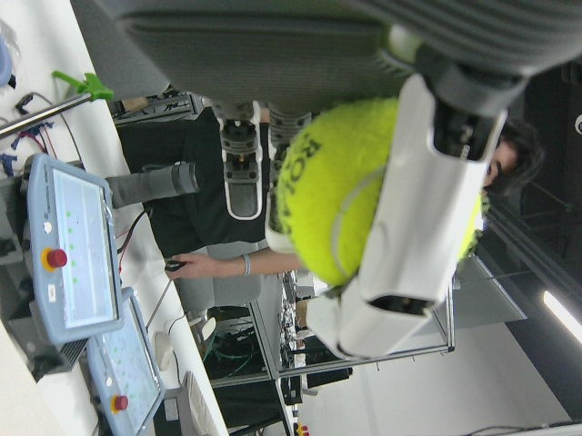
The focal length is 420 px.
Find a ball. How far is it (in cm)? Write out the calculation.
Position in the image: (336, 199)
Edge pixels: (309, 269), (348, 104)
Apparent size = √((348 - 309)² + (269 - 104)²) = 170 px
True size ≈ 4.3 cm
Depth = focal length × true size / apparent size = 420 × 4.3 / 170 = 10.6 cm
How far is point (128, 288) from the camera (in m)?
0.868
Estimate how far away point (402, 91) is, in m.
0.077
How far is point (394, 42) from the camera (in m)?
0.073
